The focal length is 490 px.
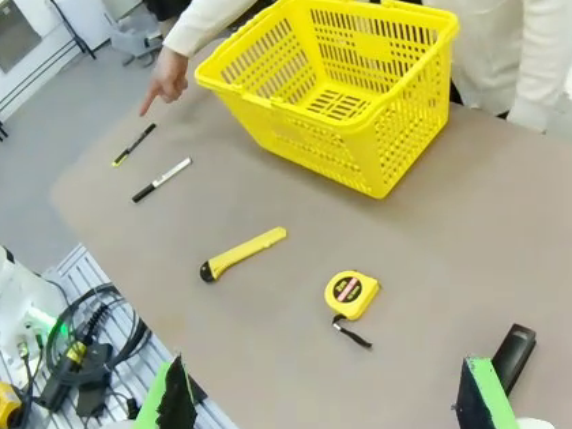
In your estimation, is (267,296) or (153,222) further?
(153,222)

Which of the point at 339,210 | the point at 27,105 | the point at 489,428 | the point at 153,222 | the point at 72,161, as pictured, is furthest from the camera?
the point at 27,105

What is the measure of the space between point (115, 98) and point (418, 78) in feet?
10.02

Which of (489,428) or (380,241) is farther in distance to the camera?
(380,241)

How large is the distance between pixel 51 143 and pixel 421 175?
3.22 meters

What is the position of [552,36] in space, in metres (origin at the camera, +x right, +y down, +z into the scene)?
(0.380, -0.259, 0.609)

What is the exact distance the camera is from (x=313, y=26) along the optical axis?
835 mm

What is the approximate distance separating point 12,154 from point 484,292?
379.8 cm

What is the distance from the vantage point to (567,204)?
0.59 m

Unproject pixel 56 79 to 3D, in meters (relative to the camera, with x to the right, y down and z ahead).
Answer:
(-2.083, -1.206, 4.038)

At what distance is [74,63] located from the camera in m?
4.11

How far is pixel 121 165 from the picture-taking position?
1.03 meters

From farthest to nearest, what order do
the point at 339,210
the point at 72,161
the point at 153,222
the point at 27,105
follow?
1. the point at 27,105
2. the point at 72,161
3. the point at 153,222
4. the point at 339,210

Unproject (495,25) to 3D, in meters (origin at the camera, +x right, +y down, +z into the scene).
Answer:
(0.334, -0.308, 0.711)

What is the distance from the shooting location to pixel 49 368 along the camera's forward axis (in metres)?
0.90

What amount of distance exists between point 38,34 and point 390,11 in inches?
167.43

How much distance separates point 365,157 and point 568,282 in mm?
300

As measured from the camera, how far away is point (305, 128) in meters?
0.65

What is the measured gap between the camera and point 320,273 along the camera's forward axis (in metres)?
0.68

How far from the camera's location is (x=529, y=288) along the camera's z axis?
1.800 ft

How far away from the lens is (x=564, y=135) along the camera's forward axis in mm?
1737

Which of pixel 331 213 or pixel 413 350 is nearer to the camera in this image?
pixel 413 350

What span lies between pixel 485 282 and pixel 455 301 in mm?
45
